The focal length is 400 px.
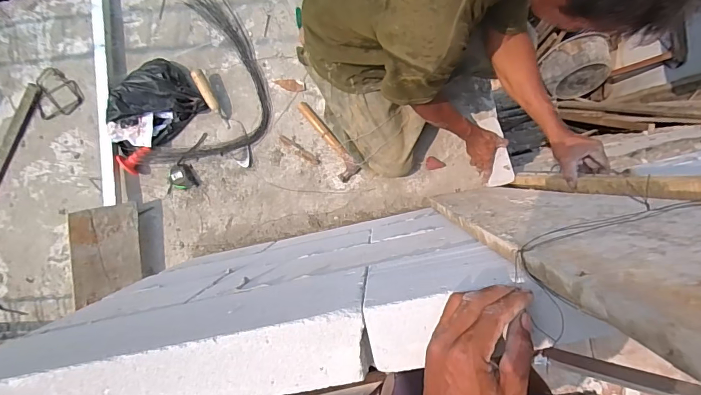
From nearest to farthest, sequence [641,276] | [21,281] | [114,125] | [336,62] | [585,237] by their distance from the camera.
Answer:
1. [641,276]
2. [585,237]
3. [336,62]
4. [114,125]
5. [21,281]

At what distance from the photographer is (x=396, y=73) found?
2.463ft

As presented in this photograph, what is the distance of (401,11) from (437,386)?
0.544 meters

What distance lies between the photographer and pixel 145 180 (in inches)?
49.09

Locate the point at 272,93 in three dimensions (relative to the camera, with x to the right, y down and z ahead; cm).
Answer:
(-24.2, -32.1, 122.5)

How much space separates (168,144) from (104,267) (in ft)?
1.312

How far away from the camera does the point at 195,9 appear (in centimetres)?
123.3

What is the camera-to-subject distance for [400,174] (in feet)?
3.724

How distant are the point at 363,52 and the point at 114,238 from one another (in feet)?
2.869

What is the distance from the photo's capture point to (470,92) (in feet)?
3.915

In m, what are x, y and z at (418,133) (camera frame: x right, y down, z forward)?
(0.182, -0.170, 1.061)

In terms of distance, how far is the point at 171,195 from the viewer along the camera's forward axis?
1252 millimetres

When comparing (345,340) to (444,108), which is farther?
(444,108)

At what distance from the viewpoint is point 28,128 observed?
4.127ft

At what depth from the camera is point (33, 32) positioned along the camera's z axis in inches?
49.69

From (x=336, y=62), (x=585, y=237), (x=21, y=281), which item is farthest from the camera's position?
(x=21, y=281)

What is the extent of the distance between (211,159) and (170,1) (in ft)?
1.682

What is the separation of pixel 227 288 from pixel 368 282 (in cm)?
27.6

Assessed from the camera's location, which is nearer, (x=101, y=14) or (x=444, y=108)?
(x=444, y=108)

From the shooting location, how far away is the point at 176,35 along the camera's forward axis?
4.067 feet

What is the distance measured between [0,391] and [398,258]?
497mm

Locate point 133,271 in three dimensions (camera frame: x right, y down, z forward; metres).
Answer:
(-0.646, 0.219, 1.177)

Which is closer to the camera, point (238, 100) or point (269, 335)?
point (269, 335)
